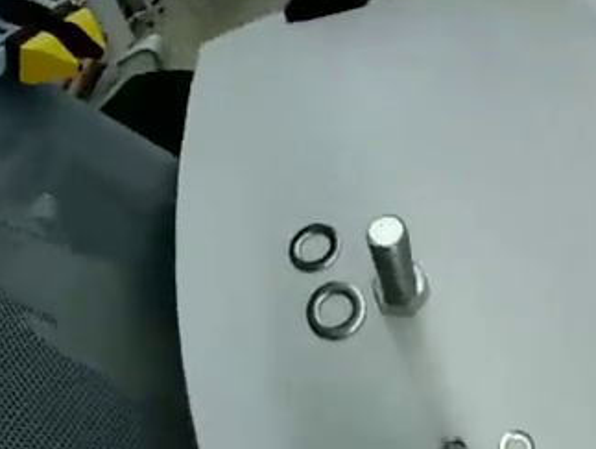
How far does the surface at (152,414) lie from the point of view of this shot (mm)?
~236 mm
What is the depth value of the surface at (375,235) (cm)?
~16.8 cm
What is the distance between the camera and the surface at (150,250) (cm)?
~31.9 cm
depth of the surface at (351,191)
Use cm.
~27.7 cm
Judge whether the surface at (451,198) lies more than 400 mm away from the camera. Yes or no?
no
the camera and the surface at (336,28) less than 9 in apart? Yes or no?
no
